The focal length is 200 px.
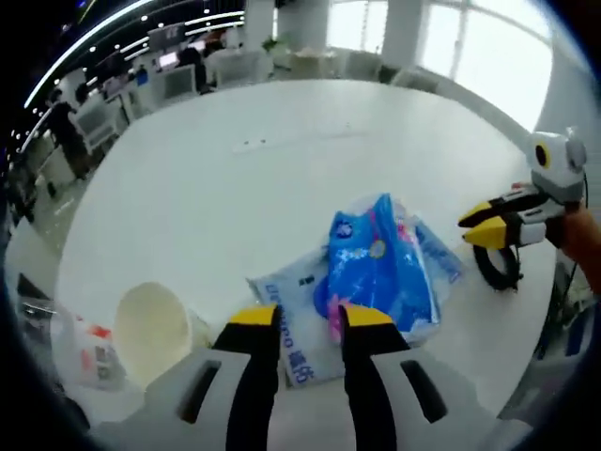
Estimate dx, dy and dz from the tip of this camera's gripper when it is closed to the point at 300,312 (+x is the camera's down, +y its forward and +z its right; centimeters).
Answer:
(2.9, 3.5, -0.5)

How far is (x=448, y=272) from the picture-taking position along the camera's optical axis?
0.17 m

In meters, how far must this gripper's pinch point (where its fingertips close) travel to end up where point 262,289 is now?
0.05

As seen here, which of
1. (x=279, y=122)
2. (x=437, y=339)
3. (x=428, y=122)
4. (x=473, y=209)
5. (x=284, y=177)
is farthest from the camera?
(x=428, y=122)

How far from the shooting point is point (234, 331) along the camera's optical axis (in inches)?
2.75

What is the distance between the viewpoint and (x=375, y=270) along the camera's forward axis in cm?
15.9

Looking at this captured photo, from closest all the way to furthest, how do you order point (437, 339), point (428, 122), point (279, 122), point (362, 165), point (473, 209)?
point (437, 339) → point (473, 209) → point (362, 165) → point (279, 122) → point (428, 122)

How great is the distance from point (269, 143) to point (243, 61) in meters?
1.84

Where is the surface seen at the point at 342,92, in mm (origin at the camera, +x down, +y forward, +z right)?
(-495, 652, 132)

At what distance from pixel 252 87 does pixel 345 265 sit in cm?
82.7

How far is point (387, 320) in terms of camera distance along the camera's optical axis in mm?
82

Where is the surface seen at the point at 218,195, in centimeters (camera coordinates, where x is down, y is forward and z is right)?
(-3.4, 26.0, -12.7)

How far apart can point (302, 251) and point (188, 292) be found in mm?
133

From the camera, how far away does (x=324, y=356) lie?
136 mm

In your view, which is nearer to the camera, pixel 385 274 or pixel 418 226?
pixel 385 274

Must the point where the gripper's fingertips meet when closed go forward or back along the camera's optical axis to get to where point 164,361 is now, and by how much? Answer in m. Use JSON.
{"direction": "back", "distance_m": 0.022}

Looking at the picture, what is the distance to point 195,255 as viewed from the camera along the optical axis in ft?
0.65

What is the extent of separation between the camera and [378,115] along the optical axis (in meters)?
0.50

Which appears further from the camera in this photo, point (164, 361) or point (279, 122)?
point (279, 122)

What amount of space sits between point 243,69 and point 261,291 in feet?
6.96

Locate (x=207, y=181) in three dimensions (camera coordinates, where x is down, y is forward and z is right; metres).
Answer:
(-0.060, 0.279, -0.158)

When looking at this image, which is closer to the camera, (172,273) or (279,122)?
(172,273)

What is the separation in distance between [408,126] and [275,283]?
0.55 m

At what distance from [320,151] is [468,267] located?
0.993ft

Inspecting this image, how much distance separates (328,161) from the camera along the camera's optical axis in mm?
320

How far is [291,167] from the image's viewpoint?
30.5cm

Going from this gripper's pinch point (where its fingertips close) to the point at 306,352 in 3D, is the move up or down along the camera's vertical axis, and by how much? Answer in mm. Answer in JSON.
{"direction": "down", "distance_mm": 58}
